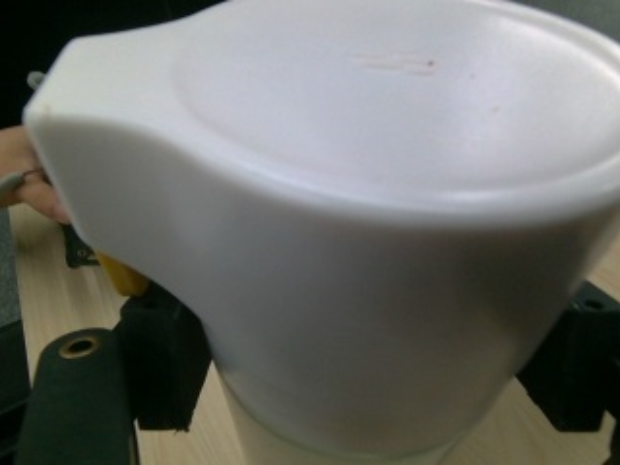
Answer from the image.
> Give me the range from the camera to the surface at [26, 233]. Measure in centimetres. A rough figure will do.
Roughly 36 cm.
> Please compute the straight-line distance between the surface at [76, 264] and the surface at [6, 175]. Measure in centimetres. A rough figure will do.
Roughly 8 cm.
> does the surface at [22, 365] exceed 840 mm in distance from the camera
No.
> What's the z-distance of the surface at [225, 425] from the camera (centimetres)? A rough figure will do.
Roughly 25 cm.
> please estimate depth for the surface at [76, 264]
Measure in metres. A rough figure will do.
Roughly 0.33 m.
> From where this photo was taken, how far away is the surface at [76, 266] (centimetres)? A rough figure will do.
Roughly 33 cm.
